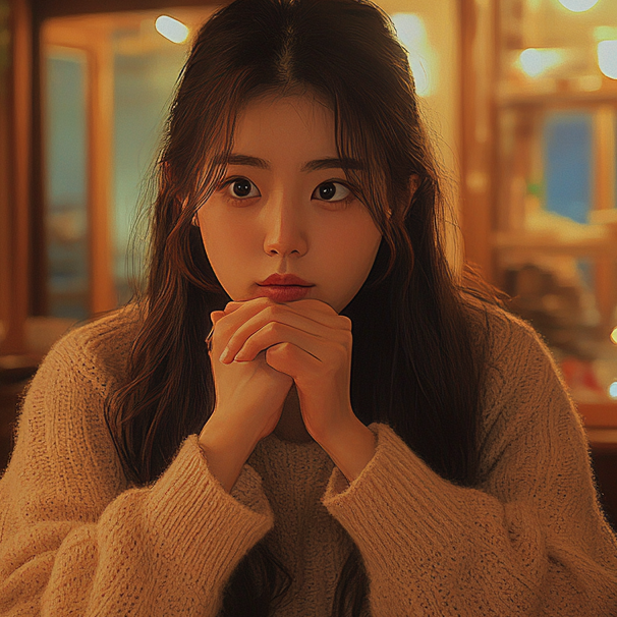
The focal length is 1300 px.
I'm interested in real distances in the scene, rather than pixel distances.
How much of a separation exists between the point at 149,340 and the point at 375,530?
0.43 metres

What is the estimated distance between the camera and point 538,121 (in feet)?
14.4

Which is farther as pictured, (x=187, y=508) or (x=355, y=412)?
(x=355, y=412)

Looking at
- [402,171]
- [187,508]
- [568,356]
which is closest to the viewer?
[187,508]

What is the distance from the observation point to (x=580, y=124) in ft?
14.5

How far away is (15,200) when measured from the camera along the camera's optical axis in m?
4.80

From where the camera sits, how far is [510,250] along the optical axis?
4.27 meters

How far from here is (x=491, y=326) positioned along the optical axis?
1.62 meters

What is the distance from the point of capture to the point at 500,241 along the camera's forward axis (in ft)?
13.9

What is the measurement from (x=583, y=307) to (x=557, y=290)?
0.34 feet

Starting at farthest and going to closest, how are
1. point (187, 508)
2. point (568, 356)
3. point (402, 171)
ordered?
point (568, 356), point (402, 171), point (187, 508)

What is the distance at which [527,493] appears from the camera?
141cm

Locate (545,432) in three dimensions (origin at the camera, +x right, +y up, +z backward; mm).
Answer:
(265, -139, -1461)

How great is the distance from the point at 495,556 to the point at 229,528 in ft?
0.86

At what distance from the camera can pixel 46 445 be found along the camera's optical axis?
1432 mm

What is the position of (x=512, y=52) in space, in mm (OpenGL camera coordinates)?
(674, 844, -4345)

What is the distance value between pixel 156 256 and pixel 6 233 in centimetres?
332

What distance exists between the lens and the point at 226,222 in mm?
1359

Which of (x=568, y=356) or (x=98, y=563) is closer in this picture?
(x=98, y=563)

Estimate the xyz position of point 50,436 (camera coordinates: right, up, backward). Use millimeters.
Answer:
(-286, -142, -1439)

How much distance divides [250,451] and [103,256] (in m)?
3.59

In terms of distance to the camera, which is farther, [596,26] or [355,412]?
[596,26]

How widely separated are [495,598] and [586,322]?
10.1 feet
